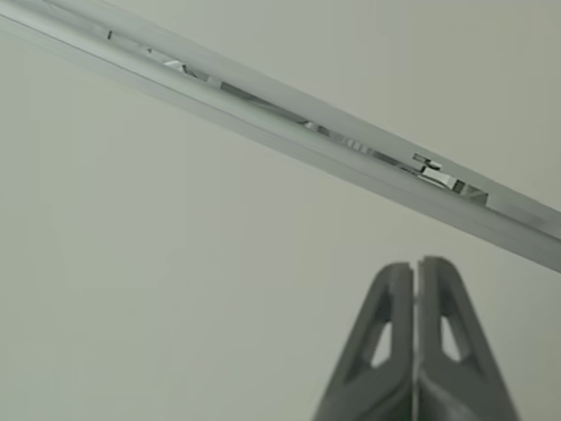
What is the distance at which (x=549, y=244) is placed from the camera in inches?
27.86

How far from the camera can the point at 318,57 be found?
0.666 meters

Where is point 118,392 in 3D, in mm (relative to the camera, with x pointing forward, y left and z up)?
(975, 222, -253)

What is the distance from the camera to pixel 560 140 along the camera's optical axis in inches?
25.44

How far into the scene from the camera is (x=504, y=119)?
0.651 meters

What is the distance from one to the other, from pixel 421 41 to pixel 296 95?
146 millimetres

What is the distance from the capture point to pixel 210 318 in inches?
34.33

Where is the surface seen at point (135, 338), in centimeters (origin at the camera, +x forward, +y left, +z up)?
(91.2, 18.7, -16.7)

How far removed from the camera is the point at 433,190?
0.708 metres

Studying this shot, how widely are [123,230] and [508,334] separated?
0.480 meters

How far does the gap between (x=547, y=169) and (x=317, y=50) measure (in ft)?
0.914

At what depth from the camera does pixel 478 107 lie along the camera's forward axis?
652 millimetres

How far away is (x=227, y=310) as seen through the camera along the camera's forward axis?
0.863 m

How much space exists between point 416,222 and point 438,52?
20.3cm

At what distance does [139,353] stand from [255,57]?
1.493ft

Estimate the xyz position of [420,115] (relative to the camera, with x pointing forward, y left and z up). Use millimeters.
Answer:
(675, -147, 101)

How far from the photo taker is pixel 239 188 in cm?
75.6
